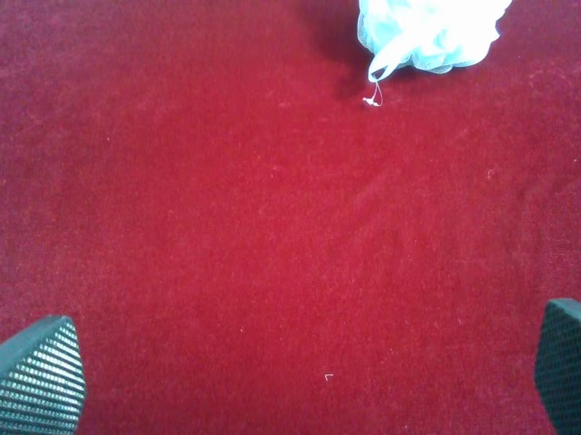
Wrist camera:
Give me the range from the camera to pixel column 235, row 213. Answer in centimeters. 42.6
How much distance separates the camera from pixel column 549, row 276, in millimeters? 402
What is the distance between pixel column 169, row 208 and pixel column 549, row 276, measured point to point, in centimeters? 28.5
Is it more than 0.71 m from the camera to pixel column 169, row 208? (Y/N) N
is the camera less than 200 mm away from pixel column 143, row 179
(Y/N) N
